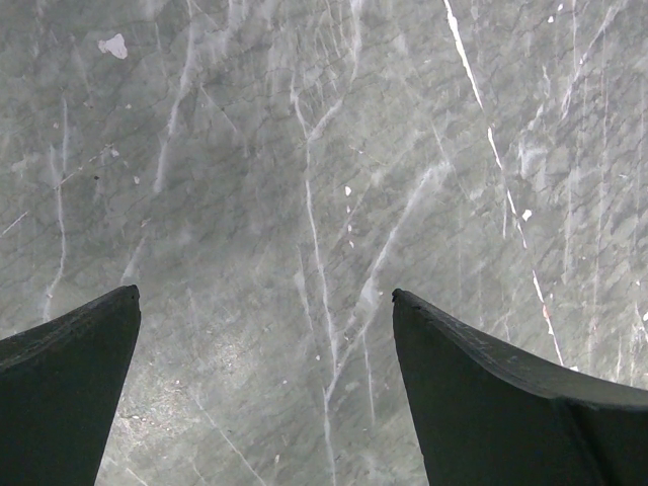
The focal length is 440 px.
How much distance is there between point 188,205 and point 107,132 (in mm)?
50

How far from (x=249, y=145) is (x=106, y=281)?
0.322 feet

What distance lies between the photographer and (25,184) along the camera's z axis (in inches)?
7.29

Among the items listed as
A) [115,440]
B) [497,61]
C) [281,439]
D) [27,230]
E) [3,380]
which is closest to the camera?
[3,380]

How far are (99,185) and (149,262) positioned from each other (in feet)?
0.142

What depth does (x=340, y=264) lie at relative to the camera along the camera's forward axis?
0.816ft

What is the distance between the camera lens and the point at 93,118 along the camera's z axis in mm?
193

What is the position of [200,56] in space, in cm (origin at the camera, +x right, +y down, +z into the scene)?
(-6.0, -9.1, 20.9)

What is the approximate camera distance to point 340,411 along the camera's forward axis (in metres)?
0.259

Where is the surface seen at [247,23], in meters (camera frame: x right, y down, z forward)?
(-0.038, -0.110, 0.216)

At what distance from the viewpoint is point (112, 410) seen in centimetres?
12.4

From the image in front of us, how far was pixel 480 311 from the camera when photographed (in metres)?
0.289

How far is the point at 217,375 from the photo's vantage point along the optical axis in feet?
0.748

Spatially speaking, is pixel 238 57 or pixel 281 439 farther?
pixel 281 439

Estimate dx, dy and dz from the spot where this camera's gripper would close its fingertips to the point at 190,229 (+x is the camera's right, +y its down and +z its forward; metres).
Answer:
(-0.047, -0.025, 0.067)

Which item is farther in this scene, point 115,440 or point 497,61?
point 497,61

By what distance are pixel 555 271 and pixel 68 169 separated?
11.92 inches

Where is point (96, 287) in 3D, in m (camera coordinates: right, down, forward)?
(-0.110, 0.021, 0.201)

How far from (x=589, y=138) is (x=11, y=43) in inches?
13.38

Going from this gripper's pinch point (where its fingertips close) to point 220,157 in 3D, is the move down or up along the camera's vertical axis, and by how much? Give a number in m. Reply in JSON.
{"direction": "up", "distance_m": 0.062}

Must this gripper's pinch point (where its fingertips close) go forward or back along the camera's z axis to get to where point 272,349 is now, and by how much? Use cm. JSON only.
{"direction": "forward", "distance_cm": 9.0}

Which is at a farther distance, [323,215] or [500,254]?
[500,254]

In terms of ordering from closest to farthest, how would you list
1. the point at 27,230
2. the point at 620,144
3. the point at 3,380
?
1. the point at 3,380
2. the point at 27,230
3. the point at 620,144

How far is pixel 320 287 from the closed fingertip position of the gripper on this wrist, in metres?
0.099

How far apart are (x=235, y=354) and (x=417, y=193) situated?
0.456 ft

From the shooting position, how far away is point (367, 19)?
0.240 m

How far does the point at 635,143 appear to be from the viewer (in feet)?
1.065
